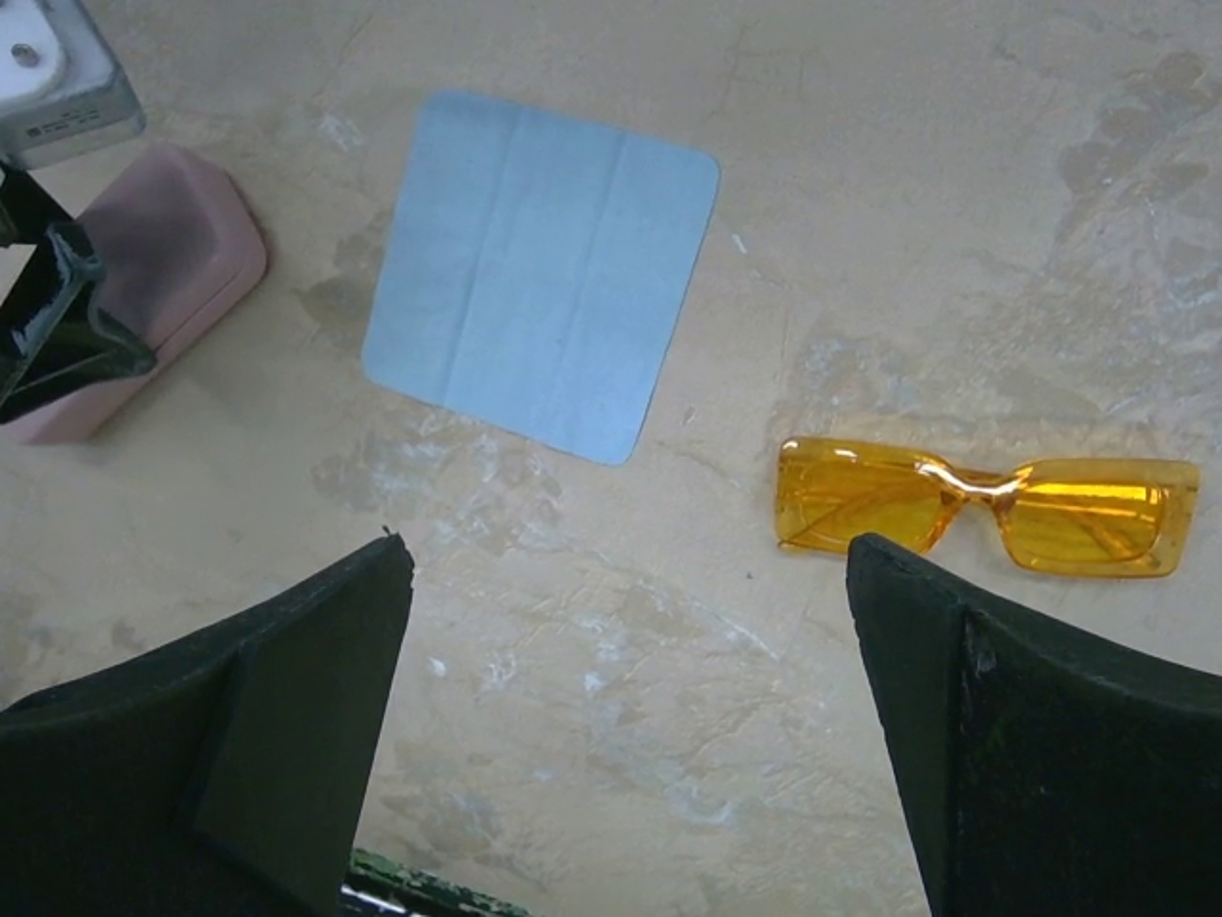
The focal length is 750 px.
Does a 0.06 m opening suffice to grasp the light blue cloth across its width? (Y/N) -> N
